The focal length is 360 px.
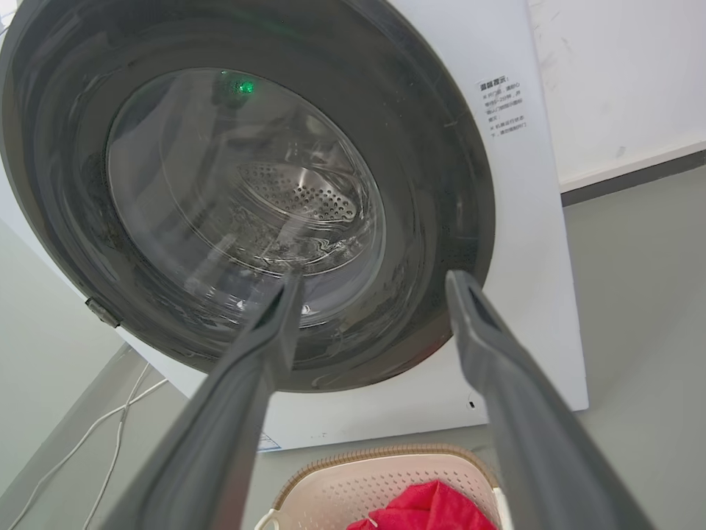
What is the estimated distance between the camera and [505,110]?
296mm

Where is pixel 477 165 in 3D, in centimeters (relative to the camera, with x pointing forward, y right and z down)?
(27.6, 9.6, -7.8)

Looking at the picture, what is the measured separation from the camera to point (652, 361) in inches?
21.31

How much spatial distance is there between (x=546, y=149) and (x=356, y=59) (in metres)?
0.18

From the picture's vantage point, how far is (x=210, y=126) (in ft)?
1.25

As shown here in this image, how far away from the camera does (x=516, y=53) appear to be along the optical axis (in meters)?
0.27

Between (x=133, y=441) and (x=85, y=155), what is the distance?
924mm

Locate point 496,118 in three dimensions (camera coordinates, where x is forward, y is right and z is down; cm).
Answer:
(29.9, 12.2, -12.5)

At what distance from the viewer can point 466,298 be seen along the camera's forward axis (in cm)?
9.5

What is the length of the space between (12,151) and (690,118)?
1.22 m

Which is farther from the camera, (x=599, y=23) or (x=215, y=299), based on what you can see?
(x=599, y=23)

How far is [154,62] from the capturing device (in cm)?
30.0

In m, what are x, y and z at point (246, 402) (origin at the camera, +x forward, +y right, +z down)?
(0.080, -0.023, 0.030)

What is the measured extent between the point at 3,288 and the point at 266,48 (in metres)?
1.31

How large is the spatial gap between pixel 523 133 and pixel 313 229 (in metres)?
0.26

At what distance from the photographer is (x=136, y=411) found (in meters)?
1.11

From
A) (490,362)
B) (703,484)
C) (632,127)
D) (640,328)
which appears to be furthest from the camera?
(632,127)

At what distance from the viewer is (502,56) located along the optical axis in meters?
0.27

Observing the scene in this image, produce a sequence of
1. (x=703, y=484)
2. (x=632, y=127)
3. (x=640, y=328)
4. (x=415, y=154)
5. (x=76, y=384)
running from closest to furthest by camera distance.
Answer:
(x=415, y=154), (x=703, y=484), (x=640, y=328), (x=632, y=127), (x=76, y=384)

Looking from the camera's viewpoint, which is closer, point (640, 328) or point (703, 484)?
point (703, 484)

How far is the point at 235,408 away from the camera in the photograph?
77mm

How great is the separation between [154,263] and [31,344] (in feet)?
3.47

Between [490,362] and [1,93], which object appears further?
[1,93]
